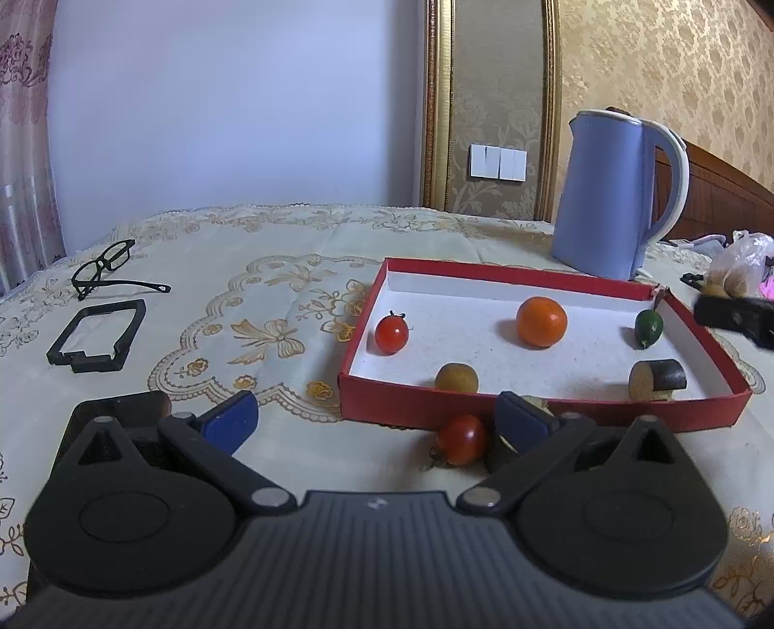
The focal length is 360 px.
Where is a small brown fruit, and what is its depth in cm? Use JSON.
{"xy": [456, 379], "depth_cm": 20.8}
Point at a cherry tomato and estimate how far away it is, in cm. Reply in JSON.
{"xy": [392, 333], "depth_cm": 25.8}
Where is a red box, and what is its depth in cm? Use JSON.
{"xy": [411, 404], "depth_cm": 19.0}
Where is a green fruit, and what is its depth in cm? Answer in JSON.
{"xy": [648, 329], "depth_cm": 26.2}
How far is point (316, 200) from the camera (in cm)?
98.7
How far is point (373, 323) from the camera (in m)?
0.29
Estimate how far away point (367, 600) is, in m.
0.04
